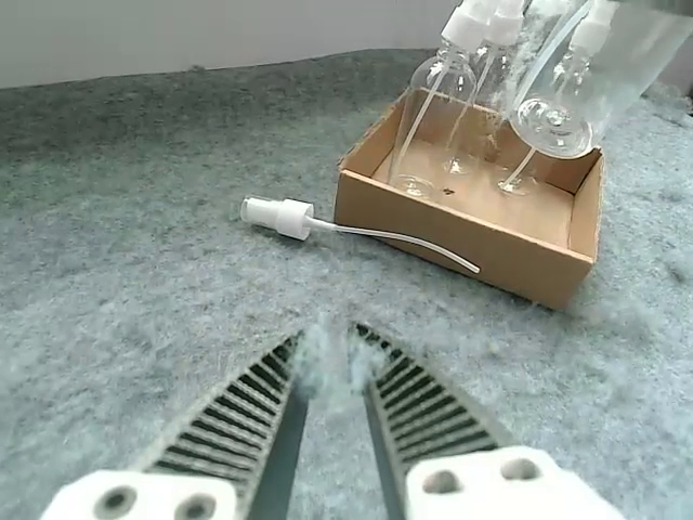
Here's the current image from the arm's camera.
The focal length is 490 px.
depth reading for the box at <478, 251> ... 28.5 cm.
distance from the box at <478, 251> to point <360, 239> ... 7.5 cm.
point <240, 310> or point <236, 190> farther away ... Point <236, 190>.
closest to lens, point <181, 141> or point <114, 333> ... Point <114, 333>.
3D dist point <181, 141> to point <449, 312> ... 23.7 cm.
